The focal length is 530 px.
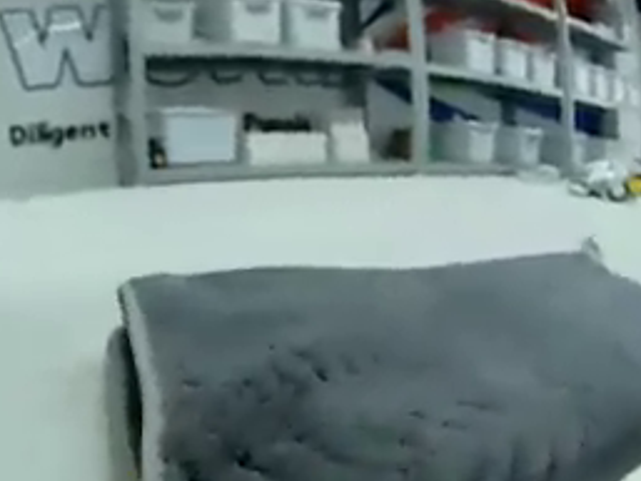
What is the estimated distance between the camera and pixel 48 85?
7.863ft

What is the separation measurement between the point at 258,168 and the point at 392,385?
97.19 inches

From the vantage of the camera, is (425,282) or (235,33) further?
(235,33)

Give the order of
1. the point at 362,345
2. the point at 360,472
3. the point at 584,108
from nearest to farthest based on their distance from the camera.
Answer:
the point at 360,472 → the point at 362,345 → the point at 584,108

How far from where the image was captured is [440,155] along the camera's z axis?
3437 millimetres

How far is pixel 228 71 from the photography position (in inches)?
113.72

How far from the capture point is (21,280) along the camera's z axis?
38.2 cm

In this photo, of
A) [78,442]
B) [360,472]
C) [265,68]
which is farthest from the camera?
[265,68]

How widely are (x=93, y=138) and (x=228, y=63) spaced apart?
87.9 cm

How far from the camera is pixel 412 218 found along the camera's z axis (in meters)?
0.741

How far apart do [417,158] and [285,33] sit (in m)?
0.941

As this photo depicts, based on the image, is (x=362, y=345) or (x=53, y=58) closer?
(x=362, y=345)

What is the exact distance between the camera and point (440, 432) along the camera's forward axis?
0.162 m

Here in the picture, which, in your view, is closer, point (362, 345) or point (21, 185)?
point (362, 345)

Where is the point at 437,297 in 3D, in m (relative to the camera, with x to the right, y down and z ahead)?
(0.063, 0.029, 0.275)

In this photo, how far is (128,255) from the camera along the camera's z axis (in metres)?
0.477

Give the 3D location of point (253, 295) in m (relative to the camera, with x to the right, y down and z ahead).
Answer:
(-0.032, 0.026, 0.250)

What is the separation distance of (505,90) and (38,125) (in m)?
3.289

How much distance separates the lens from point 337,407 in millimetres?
171

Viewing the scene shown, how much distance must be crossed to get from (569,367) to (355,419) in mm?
110

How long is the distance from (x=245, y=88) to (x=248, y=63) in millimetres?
148

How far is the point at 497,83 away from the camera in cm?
316.0

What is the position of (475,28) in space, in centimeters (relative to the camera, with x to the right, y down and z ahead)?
(126.9, -157.0, 371.3)
